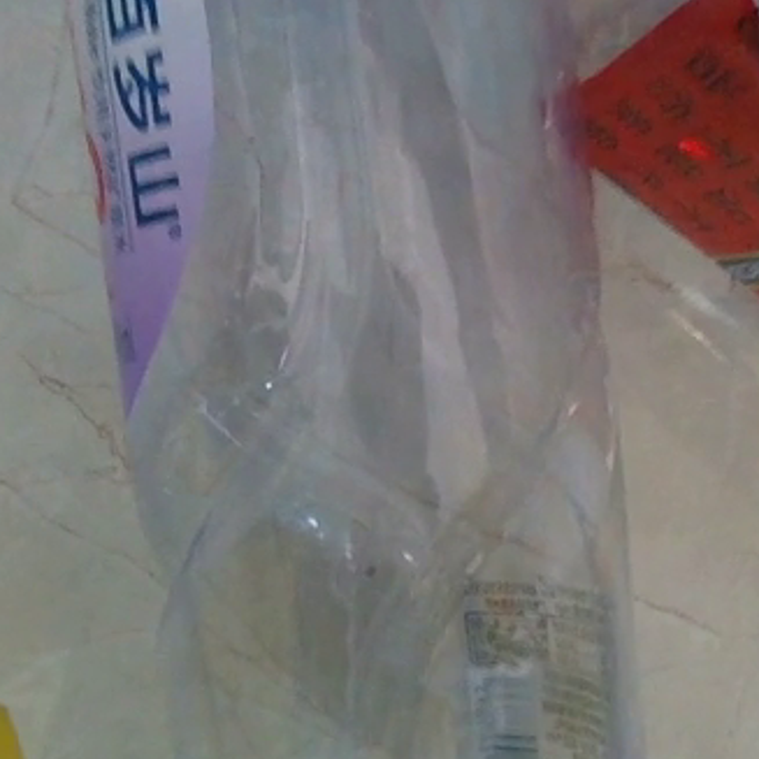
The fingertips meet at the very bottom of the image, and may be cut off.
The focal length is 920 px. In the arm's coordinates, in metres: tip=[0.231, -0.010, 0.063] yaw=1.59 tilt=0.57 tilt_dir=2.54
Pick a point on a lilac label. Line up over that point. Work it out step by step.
Lilac label: pixel (140, 29)
Going straight down, the gripper lands at: (371, 646)
Offset right in the image ~ -0.032 m
Offset up in the image ~ 0.069 m
Image right, in the arm's axes = (cos(yaw), sin(yaw)) = (cos(1.59), sin(1.59)) = (-0.019, 1.000)
Image up, in the arm's axes = (-sin(yaw), cos(yaw)) = (-1.000, -0.019)
Move = offset right * image right + offset up * image up = -0.032 * (-0.019, 1.000) + 0.069 * (-1.000, -0.019) = (-0.068, -0.033) m
New position = tip + move = (0.231, -0.010) + (-0.068, -0.033) = (0.163, -0.043) m
Length of the move = sqrt((-0.068)**2 + (-0.033)**2) = 0.076 m
Lined up already (within 0.02 m)? 0.076 >= 0.02, so no
